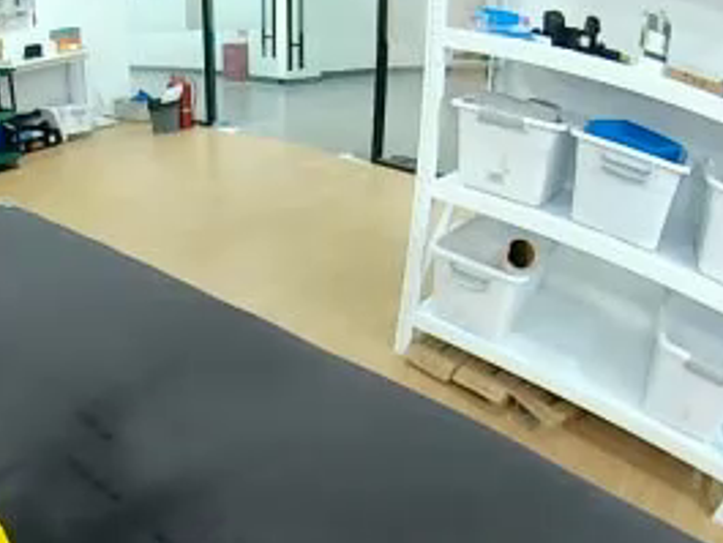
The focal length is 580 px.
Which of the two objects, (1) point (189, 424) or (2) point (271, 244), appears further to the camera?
(2) point (271, 244)

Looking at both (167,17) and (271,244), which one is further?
(167,17)

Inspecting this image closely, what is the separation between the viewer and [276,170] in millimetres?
3420

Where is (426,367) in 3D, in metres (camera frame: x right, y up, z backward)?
(0.204, -0.286, -1.752)

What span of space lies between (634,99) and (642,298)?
63.6 cm

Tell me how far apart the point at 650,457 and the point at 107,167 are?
3.27 m

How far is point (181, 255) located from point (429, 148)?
1260 millimetres

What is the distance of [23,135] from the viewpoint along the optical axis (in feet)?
11.63

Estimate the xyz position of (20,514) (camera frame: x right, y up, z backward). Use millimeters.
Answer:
(-200, -141, -276)

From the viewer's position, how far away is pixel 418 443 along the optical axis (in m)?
0.38

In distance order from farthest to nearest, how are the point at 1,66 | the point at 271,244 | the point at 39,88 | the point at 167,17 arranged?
1. the point at 167,17
2. the point at 39,88
3. the point at 1,66
4. the point at 271,244

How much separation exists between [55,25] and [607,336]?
161.59 inches

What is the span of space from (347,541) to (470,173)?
1.31 m

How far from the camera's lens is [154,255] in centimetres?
231.7

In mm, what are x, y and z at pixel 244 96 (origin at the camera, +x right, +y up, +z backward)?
(-824, 1336, -4160)

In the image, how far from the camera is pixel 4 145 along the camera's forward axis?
132.33 inches

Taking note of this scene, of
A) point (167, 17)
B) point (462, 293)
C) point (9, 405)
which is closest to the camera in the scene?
point (9, 405)

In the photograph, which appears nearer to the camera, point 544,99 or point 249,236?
point 544,99

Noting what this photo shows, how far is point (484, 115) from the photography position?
1411 mm

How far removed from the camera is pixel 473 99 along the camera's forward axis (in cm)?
150.8

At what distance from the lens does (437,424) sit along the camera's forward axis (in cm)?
40.1

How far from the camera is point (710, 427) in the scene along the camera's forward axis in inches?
51.33

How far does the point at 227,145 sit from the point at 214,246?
167.2 centimetres
